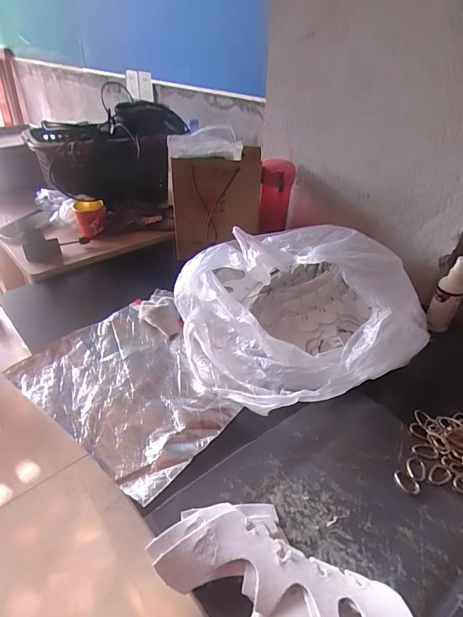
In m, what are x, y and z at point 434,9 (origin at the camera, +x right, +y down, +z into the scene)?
(0.294, -0.434, 0.552)

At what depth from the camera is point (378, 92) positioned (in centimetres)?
65.9

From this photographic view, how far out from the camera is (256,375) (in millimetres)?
526

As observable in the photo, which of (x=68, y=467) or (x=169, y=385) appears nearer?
(x=169, y=385)

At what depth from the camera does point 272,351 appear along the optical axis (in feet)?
1.693

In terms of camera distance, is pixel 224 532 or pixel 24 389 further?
pixel 24 389

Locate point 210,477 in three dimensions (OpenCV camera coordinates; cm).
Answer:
(-2.4, 18.6, 41.7)

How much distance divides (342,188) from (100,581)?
3.677 feet

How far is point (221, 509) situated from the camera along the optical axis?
1.247 feet

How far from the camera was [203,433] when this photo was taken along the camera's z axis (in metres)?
0.473

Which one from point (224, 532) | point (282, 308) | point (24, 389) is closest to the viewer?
point (224, 532)

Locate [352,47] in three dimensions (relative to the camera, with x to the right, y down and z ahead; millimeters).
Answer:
(212, -457, 665)

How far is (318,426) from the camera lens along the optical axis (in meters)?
0.491

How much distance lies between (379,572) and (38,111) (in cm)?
284.2

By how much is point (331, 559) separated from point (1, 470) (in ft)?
4.052

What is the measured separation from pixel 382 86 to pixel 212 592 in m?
0.754

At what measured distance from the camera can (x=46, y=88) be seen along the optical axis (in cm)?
190.1

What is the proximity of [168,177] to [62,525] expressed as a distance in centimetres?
103.4

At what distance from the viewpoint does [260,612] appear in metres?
0.316

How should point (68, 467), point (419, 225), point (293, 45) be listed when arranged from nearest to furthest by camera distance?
point (419, 225)
point (293, 45)
point (68, 467)

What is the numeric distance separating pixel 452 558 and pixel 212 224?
0.617m

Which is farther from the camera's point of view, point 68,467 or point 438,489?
point 68,467

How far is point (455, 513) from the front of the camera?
39.9 centimetres
